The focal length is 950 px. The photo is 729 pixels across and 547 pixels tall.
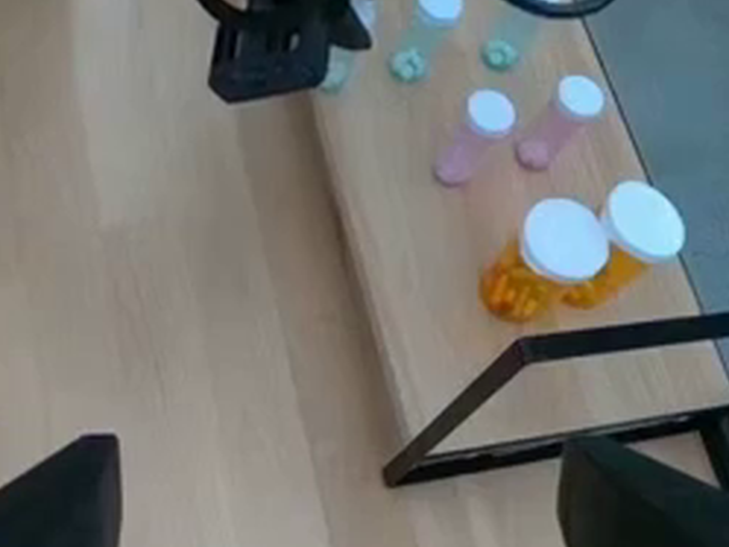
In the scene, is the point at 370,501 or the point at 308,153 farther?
the point at 308,153

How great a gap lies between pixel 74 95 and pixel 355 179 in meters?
0.19

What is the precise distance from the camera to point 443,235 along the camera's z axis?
0.56 metres

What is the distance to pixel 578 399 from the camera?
53.2 centimetres

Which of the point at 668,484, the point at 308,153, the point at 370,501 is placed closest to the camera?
the point at 668,484

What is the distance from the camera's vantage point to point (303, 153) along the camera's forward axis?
1.988ft

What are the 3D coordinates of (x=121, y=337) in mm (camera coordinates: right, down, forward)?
(-138, 36, 519)

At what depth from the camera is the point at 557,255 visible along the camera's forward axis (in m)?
0.49

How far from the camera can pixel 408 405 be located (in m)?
0.50

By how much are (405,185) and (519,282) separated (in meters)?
0.09

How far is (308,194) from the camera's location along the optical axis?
0.59m

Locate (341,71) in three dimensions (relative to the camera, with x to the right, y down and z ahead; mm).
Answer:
(-17, -123, 584)

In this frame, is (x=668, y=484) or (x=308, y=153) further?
(x=308, y=153)

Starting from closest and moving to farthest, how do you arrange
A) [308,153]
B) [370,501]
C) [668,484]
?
[668,484], [370,501], [308,153]

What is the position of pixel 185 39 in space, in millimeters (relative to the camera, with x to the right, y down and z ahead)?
(-120, -154, 620)

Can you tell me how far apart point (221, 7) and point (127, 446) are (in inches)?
9.11

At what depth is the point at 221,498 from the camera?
1.626ft

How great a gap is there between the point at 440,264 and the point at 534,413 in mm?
97

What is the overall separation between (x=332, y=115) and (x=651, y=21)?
1.54m

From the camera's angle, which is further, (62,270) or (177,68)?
(177,68)

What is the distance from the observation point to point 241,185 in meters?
0.58

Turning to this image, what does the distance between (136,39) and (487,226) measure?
10.09 inches

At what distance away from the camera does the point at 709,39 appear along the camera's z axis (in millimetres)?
1971
